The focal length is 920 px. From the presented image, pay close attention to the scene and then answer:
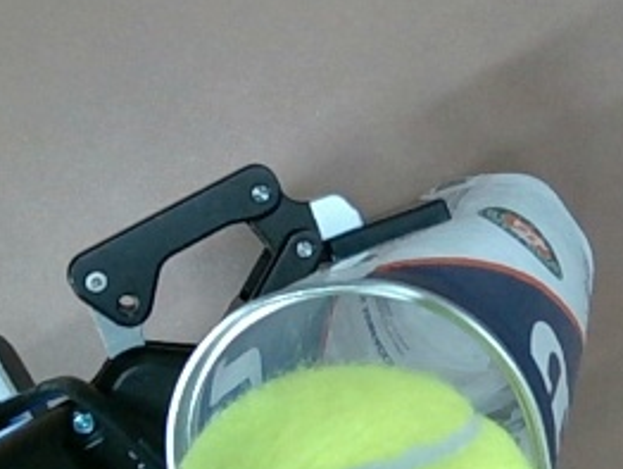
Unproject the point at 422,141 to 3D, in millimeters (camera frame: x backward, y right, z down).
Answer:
(-370, 45, -38)

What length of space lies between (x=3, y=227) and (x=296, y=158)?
0.155 meters

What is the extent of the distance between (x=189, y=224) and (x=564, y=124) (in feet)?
0.541

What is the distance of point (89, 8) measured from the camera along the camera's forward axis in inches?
16.09

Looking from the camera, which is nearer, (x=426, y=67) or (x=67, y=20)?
(x=426, y=67)

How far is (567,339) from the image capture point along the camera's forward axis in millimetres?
225

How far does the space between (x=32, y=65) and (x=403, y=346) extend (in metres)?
0.299

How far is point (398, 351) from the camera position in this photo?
0.180 meters

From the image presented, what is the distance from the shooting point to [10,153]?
1.448ft

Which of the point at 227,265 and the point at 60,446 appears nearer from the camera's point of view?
the point at 60,446

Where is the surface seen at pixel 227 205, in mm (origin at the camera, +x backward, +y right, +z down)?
(-254, -22, -8)

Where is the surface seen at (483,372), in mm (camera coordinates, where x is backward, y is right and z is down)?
(-179, 34, 27)

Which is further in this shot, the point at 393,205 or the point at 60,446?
the point at 393,205

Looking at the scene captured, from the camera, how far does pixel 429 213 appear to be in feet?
0.848

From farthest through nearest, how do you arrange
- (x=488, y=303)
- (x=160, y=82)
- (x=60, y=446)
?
(x=160, y=82) → (x=60, y=446) → (x=488, y=303)

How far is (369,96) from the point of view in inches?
14.69

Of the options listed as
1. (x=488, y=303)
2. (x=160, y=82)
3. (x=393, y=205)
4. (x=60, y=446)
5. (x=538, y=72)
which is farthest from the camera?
(x=160, y=82)

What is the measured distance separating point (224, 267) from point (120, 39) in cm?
10.9

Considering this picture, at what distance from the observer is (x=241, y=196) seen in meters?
0.253

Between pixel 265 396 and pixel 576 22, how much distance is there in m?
0.244

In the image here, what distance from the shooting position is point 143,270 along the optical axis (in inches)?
10.14

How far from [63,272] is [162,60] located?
0.115 m

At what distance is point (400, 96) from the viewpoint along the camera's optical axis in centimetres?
36.8
